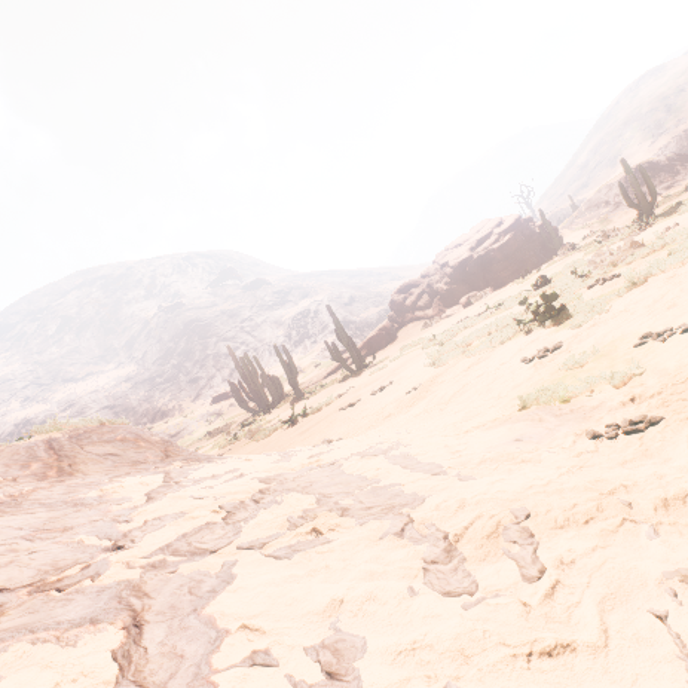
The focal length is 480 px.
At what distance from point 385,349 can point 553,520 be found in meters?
28.1

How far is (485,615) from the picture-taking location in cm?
143

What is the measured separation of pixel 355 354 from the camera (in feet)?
81.9

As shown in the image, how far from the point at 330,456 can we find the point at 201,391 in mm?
63327

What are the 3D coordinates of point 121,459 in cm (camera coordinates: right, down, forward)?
(-249, 130, 565)

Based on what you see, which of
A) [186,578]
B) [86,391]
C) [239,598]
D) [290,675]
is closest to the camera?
[290,675]

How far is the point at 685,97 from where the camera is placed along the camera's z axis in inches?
2436

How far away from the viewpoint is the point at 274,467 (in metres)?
3.99

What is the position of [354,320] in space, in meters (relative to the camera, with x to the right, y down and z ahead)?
(1.62, -3.38, 66.23)

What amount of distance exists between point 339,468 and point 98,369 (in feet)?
291

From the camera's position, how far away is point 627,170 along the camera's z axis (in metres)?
18.9

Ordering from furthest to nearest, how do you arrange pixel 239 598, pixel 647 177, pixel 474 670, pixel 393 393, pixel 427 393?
pixel 647 177 → pixel 393 393 → pixel 427 393 → pixel 239 598 → pixel 474 670

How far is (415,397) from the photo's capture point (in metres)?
9.47

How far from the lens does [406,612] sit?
1509 millimetres

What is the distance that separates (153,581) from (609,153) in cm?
8558

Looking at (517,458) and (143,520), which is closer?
(143,520)

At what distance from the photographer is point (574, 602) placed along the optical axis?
1.44 metres

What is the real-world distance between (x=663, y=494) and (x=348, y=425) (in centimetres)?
857

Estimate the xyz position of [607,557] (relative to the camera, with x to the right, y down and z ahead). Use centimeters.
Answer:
(93, 76, 165)

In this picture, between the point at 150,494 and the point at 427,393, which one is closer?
the point at 150,494

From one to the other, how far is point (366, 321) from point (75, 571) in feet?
209

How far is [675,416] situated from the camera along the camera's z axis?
306 centimetres

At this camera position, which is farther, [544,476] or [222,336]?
[222,336]
